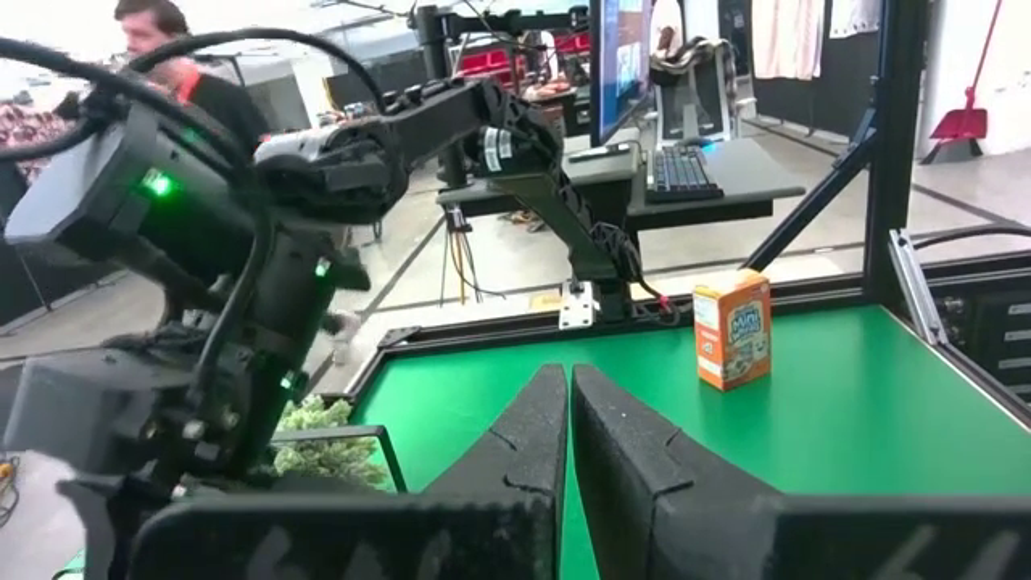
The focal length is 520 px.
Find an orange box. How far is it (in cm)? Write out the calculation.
Location: (732, 300)
Edge pixels: (730, 277), (736, 386)
Size in pixels = sqrt((736 - 730)**2 + (386 - 277)**2) = 109 px
Physical size ~ 12.9 cm
Depth = focal length * physical size / size in pixels = 520 * 12.9 / 109 = 61.5 cm
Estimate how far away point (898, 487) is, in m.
0.440
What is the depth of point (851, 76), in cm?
461.3
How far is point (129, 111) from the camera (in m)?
0.206
